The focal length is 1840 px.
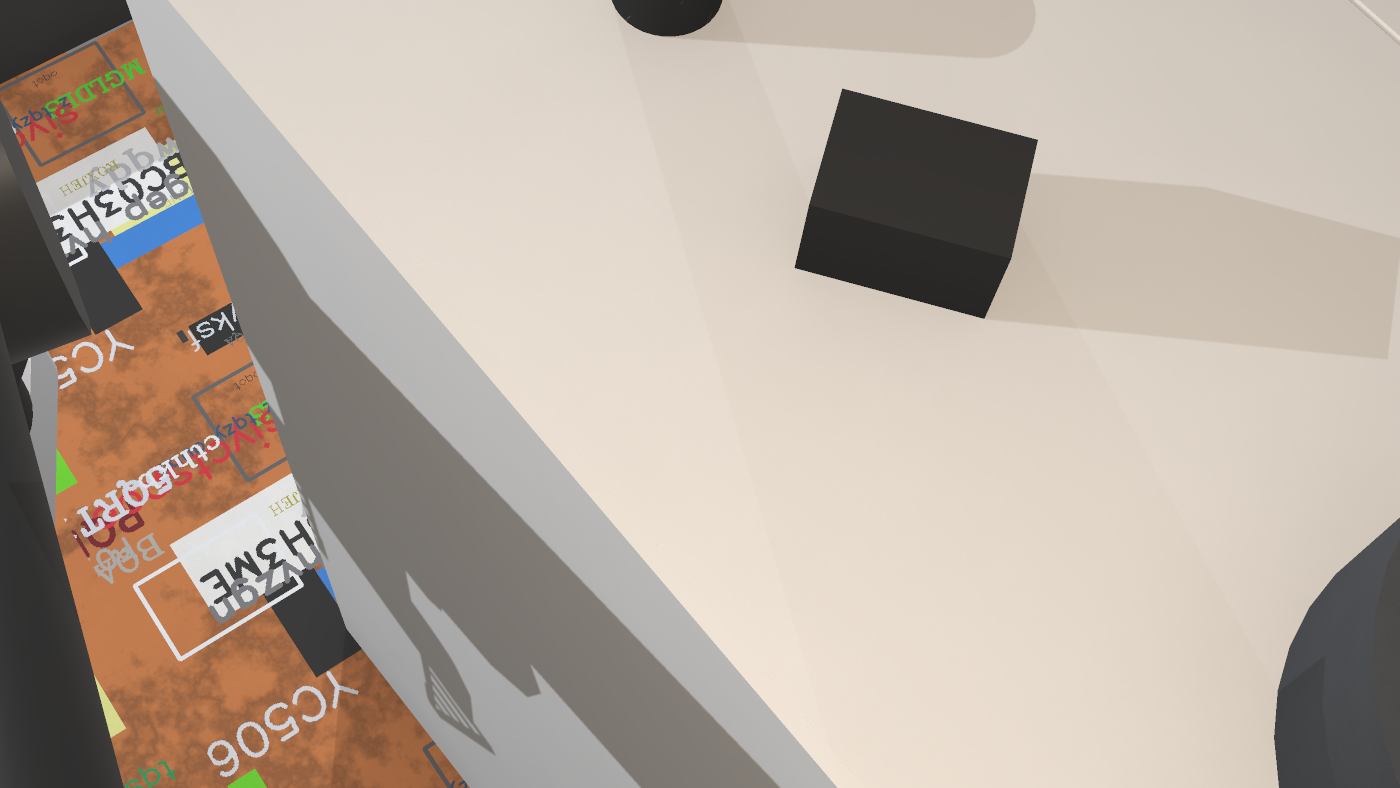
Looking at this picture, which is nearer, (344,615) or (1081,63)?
(1081,63)

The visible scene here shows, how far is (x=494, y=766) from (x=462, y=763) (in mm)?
92

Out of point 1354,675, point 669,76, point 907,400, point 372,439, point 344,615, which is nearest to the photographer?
point 1354,675

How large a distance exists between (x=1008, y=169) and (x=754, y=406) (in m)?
0.071

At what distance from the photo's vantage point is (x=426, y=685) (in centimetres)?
77.1

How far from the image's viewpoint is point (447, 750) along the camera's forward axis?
2.797 feet

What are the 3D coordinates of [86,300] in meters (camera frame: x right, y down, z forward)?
(-0.321, -0.049, 0.963)

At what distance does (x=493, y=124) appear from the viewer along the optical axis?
403mm

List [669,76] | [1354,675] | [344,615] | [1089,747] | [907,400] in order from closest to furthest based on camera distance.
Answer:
[1354,675] < [1089,747] < [907,400] < [669,76] < [344,615]

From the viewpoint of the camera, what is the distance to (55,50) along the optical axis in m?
1.021

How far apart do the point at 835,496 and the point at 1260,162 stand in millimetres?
129

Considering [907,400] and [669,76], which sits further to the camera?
[669,76]

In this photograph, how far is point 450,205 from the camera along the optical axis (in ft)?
1.293

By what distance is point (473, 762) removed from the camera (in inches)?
31.38

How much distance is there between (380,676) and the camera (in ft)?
2.916

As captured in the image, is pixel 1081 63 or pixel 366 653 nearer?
pixel 1081 63

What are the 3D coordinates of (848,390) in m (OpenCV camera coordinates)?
(0.031, -0.001, 0.382)

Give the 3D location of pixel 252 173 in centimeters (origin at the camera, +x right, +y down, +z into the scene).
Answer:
(-10.9, -5.4, 44.8)

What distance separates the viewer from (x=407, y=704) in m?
0.876

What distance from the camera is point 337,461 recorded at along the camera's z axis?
1.993ft

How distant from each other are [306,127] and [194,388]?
576mm

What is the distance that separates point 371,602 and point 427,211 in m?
0.392

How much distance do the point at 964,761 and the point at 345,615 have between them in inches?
22.07
